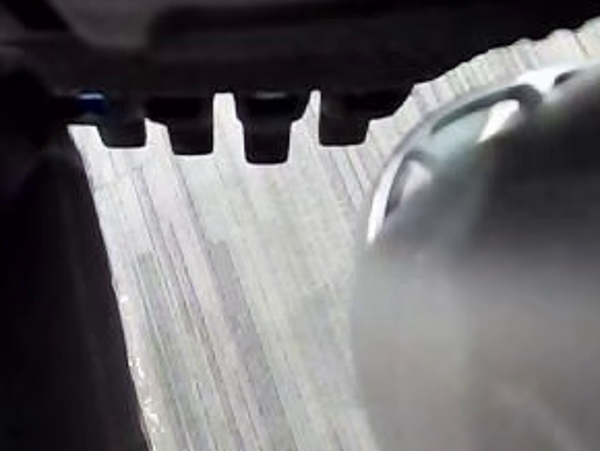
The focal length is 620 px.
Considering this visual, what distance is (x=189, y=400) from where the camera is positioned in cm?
69.5

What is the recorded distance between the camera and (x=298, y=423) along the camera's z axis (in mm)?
661

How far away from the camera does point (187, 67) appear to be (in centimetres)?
6.2

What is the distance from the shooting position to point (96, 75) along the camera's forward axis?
0.061 meters

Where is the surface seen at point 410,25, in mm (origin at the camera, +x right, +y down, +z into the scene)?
(10, -19, 63)

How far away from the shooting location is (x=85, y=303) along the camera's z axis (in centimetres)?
6.0

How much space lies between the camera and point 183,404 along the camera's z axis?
2.286ft

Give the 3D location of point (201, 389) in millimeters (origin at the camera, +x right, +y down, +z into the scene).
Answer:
(-108, 182, 690)

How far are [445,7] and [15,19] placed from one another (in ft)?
0.132

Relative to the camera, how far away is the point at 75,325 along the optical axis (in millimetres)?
58

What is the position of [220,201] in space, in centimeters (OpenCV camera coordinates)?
(-8.5, -2.5, 67.0)

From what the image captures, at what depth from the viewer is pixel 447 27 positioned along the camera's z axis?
0.066 metres

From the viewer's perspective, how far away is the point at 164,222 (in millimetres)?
691

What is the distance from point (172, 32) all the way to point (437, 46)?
29 millimetres

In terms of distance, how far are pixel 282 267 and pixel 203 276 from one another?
90mm

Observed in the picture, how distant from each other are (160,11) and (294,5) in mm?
12
